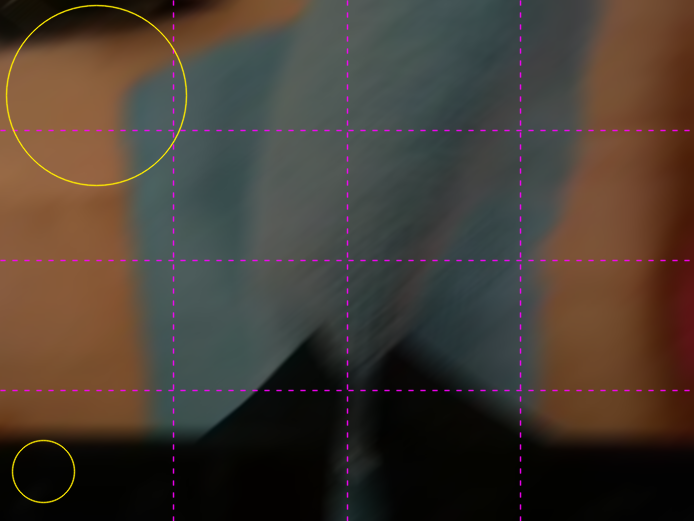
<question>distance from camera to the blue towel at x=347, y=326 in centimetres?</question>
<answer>9.3 cm</answer>
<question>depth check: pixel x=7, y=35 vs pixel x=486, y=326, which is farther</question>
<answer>pixel x=7, y=35</answer>
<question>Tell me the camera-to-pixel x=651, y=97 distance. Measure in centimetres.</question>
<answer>12.8 cm</answer>
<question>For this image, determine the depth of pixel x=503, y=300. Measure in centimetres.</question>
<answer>13.5 cm</answer>
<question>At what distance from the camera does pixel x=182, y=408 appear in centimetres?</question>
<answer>15.6 cm</answer>
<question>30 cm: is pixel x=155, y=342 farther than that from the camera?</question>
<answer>no</answer>
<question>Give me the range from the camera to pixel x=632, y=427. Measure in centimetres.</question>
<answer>13.1 cm</answer>
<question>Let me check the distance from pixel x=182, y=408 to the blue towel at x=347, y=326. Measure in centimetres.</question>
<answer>9.2 cm</answer>
